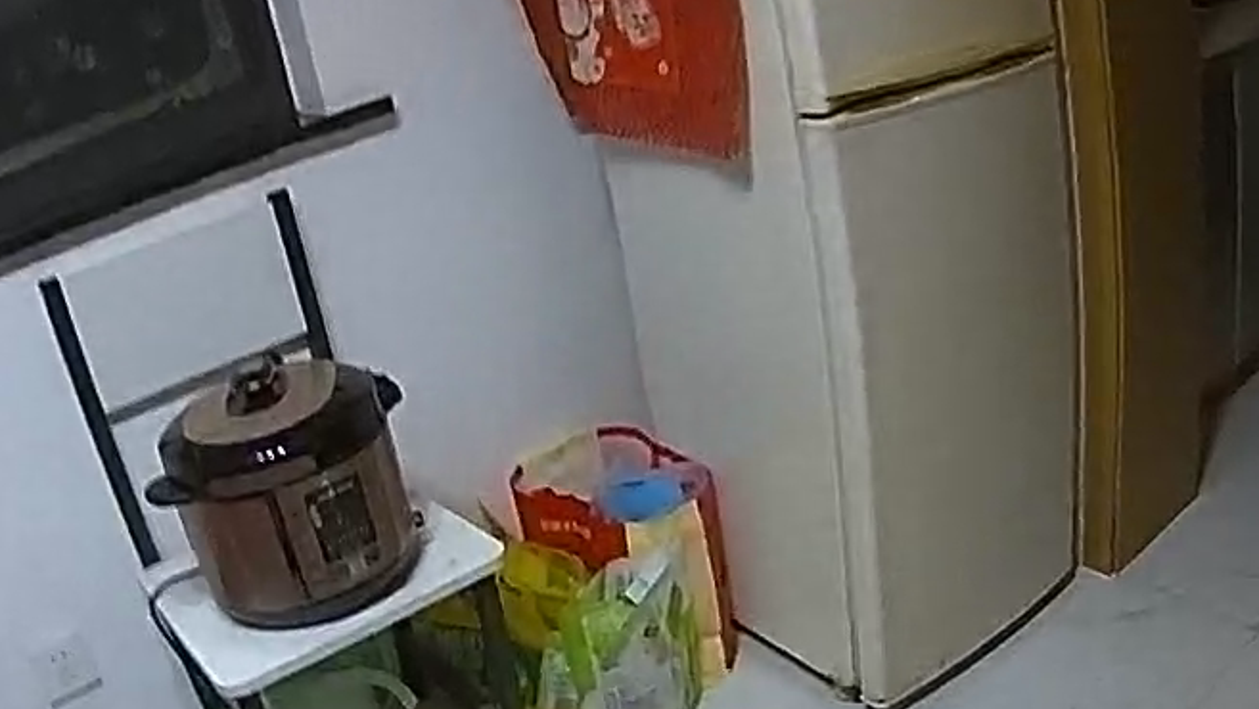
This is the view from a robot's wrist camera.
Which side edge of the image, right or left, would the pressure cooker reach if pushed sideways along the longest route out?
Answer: Right
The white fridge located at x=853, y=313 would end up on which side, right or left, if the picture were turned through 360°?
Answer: Right
